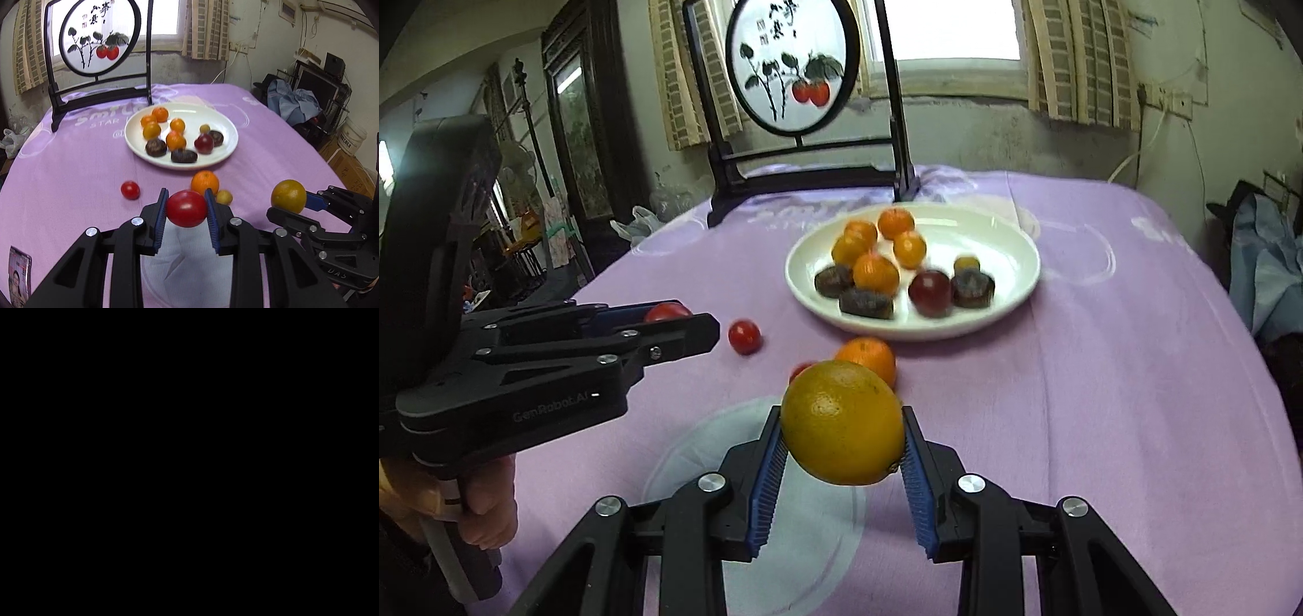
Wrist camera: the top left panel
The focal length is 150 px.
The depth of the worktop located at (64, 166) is 25.1 centimetres.
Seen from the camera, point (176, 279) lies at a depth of 14.5 centimetres.
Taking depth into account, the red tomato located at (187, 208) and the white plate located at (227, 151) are 21.8 centimetres apart.
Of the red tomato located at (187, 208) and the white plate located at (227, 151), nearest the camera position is the red tomato.
